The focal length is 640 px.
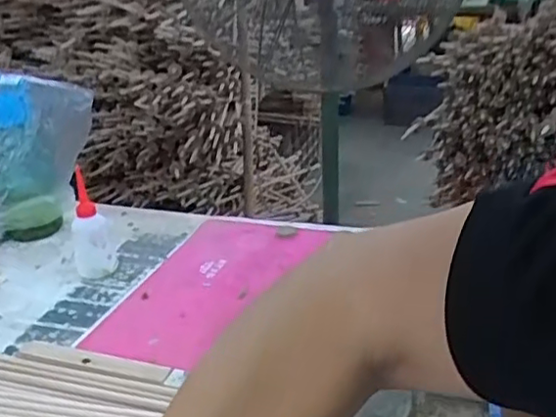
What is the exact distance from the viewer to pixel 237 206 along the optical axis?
186.1cm

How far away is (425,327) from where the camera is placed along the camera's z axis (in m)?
0.266

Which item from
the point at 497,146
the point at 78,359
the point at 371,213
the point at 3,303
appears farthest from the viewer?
the point at 371,213

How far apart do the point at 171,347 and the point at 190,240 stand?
289 mm

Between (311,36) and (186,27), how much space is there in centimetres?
42.5

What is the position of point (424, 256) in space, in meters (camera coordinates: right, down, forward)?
(0.064, 0.021, 0.278)

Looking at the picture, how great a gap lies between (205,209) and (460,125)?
694mm

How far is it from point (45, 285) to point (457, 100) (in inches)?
42.35

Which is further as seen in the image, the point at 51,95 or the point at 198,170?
the point at 198,170

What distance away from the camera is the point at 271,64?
2.190 m

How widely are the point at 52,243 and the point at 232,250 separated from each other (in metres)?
0.324

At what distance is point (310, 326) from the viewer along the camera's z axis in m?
0.282

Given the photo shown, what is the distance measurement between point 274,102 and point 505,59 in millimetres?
979

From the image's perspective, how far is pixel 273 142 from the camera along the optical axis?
210.5 centimetres

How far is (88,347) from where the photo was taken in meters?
0.799

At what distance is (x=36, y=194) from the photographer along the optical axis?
1102mm

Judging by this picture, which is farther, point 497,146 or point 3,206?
point 497,146

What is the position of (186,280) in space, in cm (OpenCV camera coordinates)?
(-14.1, 11.1, 98.7)

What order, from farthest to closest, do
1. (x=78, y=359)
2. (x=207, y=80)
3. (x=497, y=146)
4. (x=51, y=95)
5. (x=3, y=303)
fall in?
(x=207, y=80)
(x=497, y=146)
(x=51, y=95)
(x=3, y=303)
(x=78, y=359)

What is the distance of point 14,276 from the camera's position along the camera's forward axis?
1.017 m

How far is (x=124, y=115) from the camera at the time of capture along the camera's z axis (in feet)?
5.225

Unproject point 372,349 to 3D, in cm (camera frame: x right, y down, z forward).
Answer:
(4.1, 6.1, 27.6)
